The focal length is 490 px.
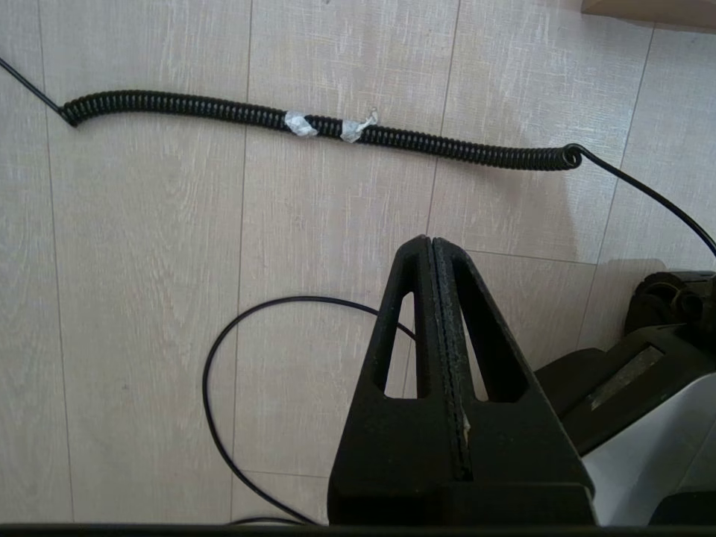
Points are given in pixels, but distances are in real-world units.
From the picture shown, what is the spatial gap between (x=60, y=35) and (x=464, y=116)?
0.415 m

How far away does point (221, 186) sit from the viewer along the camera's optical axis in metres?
0.541

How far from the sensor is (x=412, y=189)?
1.758 feet

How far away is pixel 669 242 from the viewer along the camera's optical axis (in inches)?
21.25

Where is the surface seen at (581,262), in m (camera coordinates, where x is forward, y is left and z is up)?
(0.550, -0.260, 0.006)

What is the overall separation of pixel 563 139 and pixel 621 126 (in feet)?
0.213

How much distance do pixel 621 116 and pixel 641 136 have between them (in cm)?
3.2

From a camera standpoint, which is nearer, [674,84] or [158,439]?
[674,84]

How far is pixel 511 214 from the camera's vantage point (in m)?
0.539

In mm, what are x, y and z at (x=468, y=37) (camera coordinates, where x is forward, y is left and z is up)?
(494, -113, 237)

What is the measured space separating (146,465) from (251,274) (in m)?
0.301

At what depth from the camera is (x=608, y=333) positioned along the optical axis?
0.567 m

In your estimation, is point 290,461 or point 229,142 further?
point 290,461

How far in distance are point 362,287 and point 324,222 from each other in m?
0.087

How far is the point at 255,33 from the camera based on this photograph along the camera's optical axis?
0.499 m

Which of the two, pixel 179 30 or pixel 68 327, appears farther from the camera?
pixel 68 327

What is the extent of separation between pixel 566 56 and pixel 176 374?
0.573 m

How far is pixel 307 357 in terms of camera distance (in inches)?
23.35

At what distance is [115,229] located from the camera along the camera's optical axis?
1.829 feet

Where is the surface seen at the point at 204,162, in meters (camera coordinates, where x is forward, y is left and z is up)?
(0.534, 0.164, 0.113)

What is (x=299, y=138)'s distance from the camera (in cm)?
52.5
